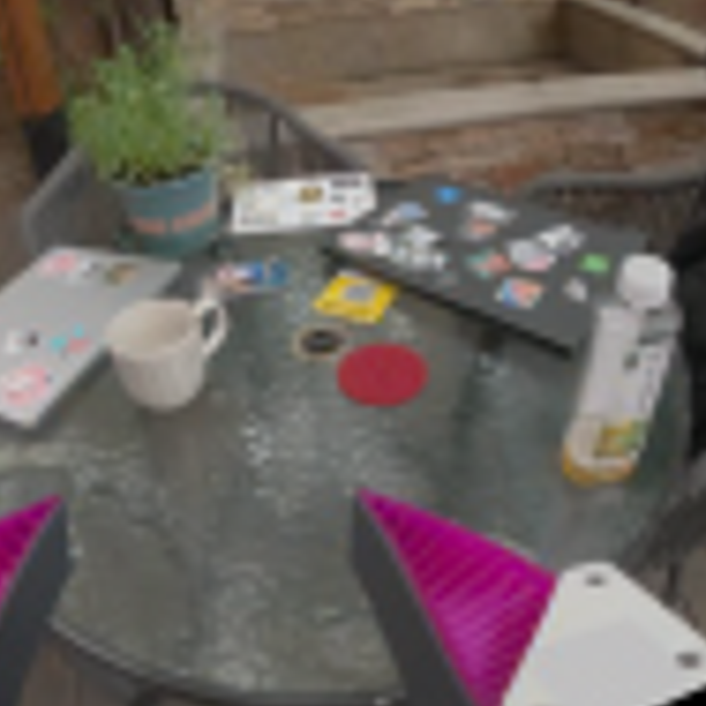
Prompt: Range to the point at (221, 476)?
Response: 556 millimeters

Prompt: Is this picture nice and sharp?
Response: No, the whole picture is quite blurry, so fine details and small print can't be read.

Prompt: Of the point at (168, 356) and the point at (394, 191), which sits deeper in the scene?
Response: the point at (394, 191)

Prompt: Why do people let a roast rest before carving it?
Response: Resting helps the meat hold on to its juices, so less runs out when it's sliced.

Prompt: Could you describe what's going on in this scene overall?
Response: A glass-topped table holds a pale mug, a potted plant, a bottle with a white cap, a flat red disc and some flat items covered in stickers. Dark chairs stand around it, with timber and brickwork behind. Parts of a gripper with bright magenta surfaces reach in from the bottom of the view.

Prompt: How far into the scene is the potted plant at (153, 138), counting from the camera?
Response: 756 millimeters

